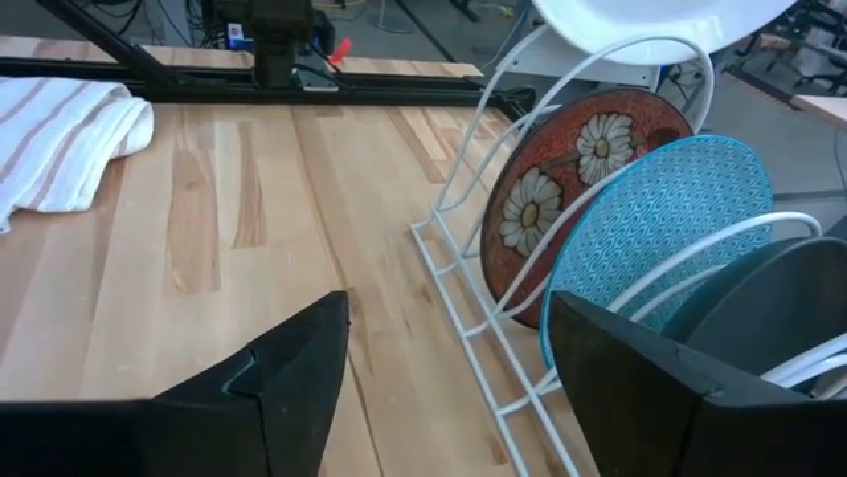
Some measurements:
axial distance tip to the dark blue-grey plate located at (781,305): 12.1 centimetres
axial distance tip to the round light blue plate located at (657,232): 17.4 centimetres
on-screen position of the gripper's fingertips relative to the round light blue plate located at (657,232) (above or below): below
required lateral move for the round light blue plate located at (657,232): right
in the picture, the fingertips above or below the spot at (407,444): above
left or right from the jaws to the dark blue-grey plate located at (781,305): right
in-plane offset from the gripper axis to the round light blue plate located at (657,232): right by 14.6 centimetres, down by 4.4 centimetres
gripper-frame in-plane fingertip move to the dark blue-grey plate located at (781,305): right by 19.7 centimetres, down by 6.9 centimetres
